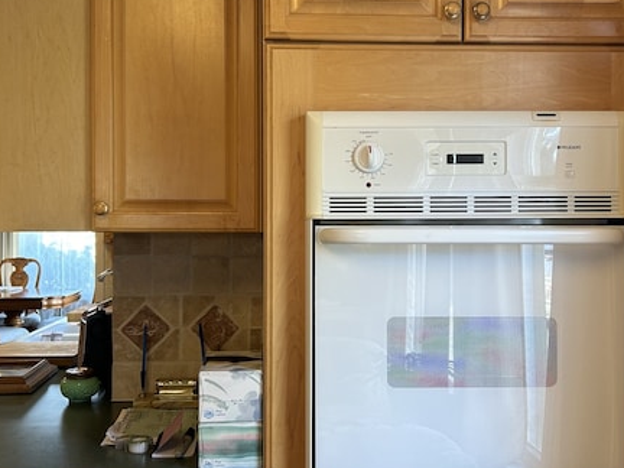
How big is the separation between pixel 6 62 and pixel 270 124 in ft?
2.32

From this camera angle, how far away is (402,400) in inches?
57.0

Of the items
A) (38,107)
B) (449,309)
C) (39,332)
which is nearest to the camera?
(449,309)

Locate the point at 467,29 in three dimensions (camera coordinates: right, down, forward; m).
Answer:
(0.32, -0.42, 1.50)

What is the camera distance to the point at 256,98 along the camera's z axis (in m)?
1.72

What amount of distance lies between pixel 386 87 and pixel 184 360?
107 cm

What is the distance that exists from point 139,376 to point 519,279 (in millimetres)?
1190

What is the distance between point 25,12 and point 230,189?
0.65 meters

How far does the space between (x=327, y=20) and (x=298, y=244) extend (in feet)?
1.52

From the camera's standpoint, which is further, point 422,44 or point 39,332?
point 39,332

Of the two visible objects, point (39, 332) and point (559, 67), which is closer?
point (559, 67)

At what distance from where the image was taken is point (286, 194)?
4.85ft

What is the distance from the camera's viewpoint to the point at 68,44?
1705mm

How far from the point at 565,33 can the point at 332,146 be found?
0.55 m

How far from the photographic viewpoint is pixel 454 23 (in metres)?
1.50

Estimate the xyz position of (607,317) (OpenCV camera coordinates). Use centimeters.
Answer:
(60, 17, 148)

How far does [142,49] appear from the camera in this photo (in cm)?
170

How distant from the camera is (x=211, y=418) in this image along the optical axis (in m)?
1.50

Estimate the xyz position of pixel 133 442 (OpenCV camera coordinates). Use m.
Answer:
(-0.39, 0.46, 1.58)

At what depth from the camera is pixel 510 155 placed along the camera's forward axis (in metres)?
1.45

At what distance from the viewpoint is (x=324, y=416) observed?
144cm

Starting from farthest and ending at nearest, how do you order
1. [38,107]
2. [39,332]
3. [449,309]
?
[39,332] > [38,107] > [449,309]
